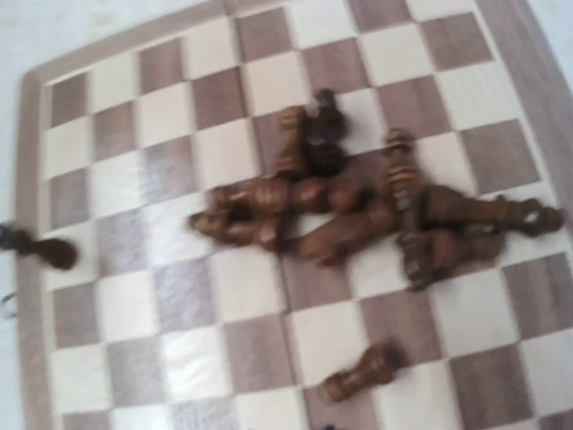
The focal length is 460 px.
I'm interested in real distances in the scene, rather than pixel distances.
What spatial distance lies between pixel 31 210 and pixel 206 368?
131 mm

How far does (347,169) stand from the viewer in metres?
0.20

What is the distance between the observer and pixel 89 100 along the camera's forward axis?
23.8 centimetres

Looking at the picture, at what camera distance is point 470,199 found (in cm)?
17.0

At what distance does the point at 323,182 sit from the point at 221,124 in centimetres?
6.4

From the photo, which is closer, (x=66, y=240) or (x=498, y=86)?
(x=498, y=86)

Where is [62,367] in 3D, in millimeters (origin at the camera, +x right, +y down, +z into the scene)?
(-106, 73, 201)

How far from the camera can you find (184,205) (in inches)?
8.20

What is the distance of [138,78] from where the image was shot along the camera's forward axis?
0.768 ft

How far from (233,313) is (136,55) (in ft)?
0.50

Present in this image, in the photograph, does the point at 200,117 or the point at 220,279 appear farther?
the point at 200,117

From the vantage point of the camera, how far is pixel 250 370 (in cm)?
18.2

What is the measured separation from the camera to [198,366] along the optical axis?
0.19 meters

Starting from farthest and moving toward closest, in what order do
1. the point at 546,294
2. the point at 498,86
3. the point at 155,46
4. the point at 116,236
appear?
the point at 155,46 → the point at 116,236 → the point at 498,86 → the point at 546,294

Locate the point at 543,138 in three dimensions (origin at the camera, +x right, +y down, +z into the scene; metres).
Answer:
(0.114, -0.034, 0.182)

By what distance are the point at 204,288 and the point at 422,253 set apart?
93 millimetres

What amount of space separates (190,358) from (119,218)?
3.00 inches

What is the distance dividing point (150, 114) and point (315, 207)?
104 millimetres

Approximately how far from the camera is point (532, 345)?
0.16 meters

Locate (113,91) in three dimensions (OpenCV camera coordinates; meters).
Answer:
(-0.092, -0.067, 0.236)

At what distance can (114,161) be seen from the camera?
22.4cm

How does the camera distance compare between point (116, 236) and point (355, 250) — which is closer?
point (355, 250)

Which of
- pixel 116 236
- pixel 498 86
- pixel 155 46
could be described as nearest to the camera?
pixel 498 86
